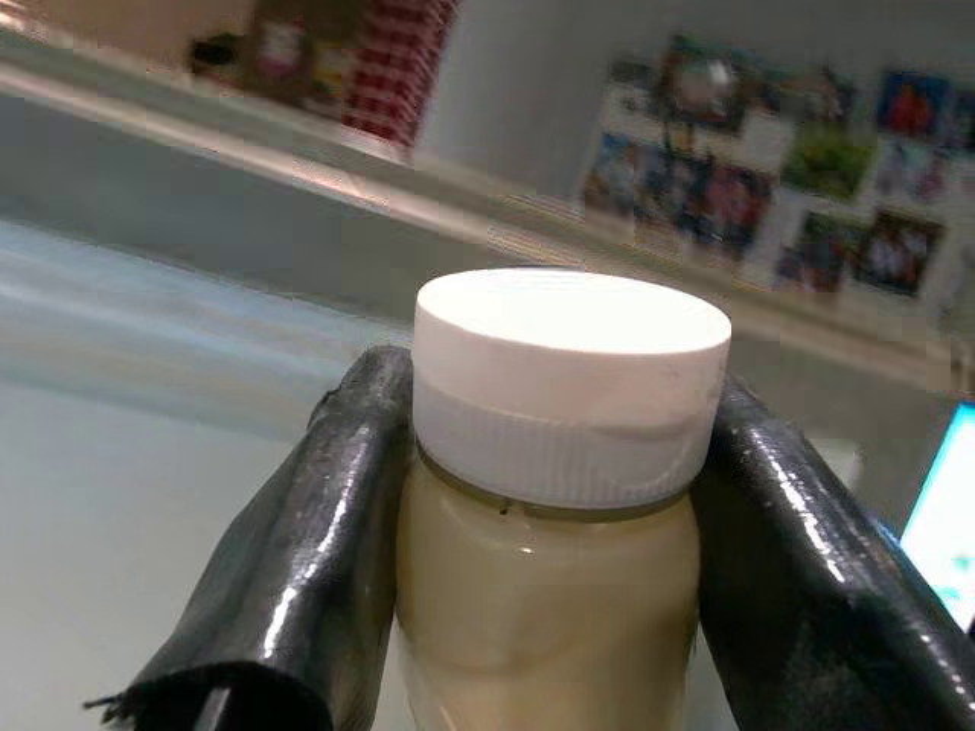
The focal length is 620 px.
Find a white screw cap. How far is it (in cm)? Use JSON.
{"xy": [567, 387], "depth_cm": 5.8}
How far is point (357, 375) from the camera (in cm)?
8.3
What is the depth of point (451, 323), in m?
0.062
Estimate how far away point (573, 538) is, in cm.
6.2
